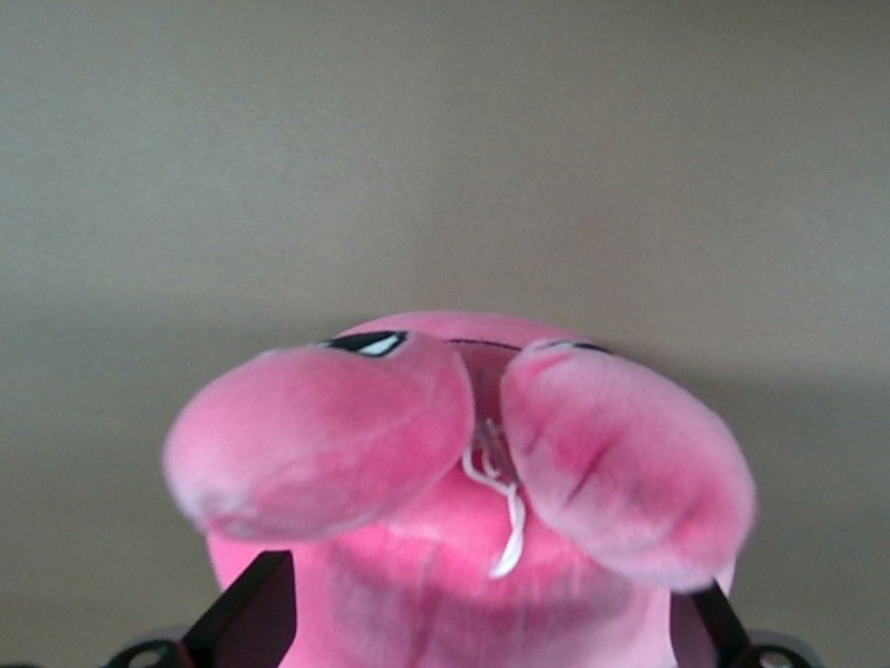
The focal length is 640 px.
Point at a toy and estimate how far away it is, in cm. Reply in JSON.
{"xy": [492, 496], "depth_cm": 19.3}
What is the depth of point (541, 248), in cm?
28.9
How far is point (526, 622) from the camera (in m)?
0.190
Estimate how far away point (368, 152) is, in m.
0.286
